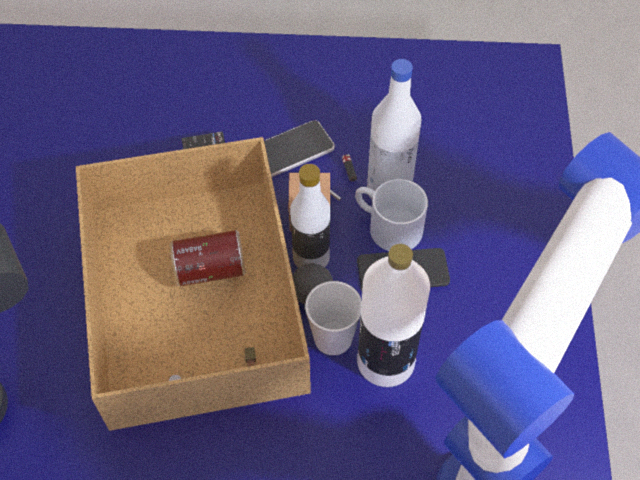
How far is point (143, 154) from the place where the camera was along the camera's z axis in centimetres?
161.6

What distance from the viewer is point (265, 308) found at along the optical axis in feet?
4.749

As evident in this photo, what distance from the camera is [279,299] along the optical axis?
1456 millimetres

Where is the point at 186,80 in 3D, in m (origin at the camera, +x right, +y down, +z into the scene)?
(-0.249, -0.297, 1.708)

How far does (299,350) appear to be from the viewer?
1.380 metres

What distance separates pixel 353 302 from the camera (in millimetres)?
1365

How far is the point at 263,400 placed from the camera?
136.2 cm

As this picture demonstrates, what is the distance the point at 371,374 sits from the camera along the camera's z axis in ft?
4.461

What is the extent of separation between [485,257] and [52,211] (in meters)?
0.729

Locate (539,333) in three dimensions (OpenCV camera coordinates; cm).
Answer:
(21.5, 9.1, 89.8)

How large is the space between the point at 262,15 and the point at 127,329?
1.635m

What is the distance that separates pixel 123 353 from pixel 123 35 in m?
0.680

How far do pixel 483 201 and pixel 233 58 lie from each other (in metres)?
0.551

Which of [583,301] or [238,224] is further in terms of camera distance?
[238,224]

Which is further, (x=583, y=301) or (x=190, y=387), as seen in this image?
(x=190, y=387)

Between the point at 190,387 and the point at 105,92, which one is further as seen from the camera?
the point at 105,92

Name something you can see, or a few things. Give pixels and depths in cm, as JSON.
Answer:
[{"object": "cup", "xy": [333, 314], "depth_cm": 141.7}, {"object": "can", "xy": [207, 258], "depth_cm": 141.7}]

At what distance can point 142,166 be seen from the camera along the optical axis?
1.477 m
